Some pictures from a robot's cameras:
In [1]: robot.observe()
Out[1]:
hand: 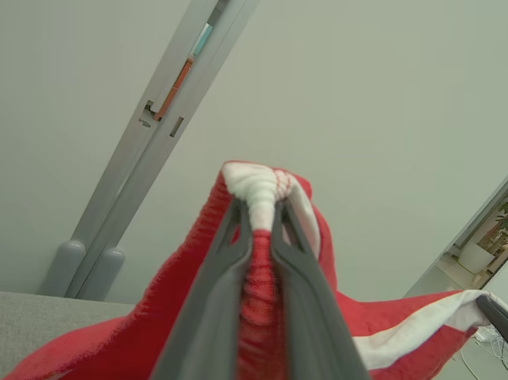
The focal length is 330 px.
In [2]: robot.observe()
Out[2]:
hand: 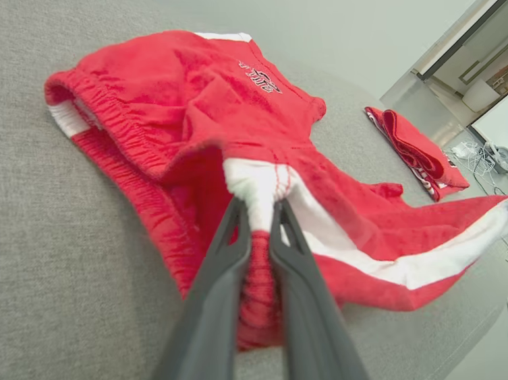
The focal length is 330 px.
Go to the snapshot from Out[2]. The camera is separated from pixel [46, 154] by 0.168 m.
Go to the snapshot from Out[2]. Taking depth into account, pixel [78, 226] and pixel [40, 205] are 0.020 m apart.
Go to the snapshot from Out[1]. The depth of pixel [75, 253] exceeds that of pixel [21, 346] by 0.317 m.
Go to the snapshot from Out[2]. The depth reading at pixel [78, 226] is 0.157 m.
